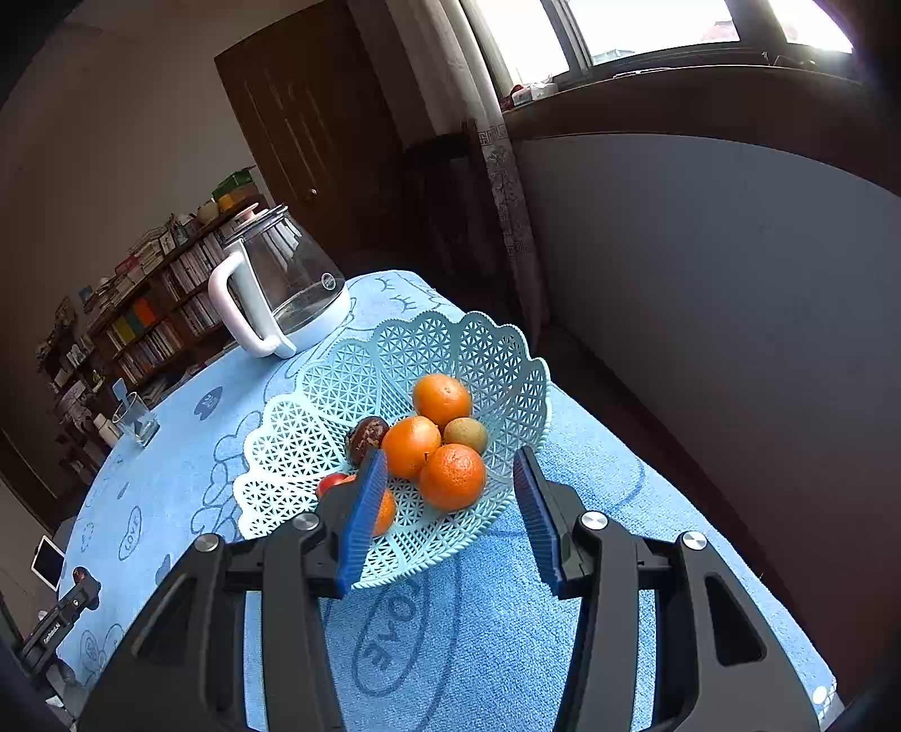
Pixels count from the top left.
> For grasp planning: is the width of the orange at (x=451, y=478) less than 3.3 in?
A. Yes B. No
A. Yes
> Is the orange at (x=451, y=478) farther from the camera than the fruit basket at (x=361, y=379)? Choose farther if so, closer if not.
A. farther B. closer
B. closer
